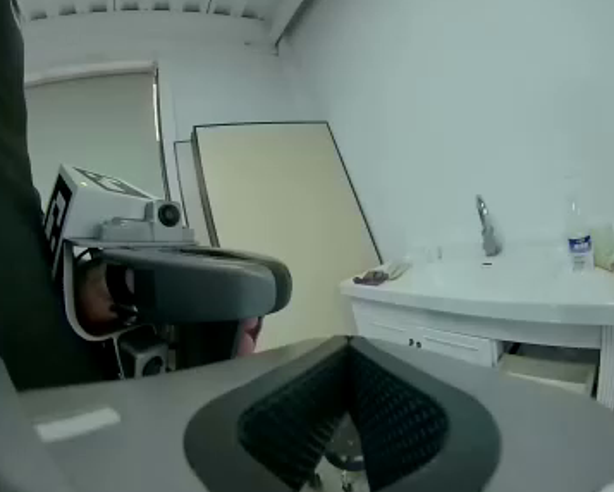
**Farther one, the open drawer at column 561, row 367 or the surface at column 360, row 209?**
I'd go with the surface at column 360, row 209.

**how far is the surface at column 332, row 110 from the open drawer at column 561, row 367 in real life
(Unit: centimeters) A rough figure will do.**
184 centimeters or so.

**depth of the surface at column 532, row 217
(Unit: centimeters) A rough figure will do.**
Estimated at 78 centimeters.

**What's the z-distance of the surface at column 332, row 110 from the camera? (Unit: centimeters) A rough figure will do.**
The camera is 167 centimeters from the surface at column 332, row 110.

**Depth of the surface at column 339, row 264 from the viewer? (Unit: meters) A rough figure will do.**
1.58 meters.

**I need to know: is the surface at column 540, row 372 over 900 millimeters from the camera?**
Nope.

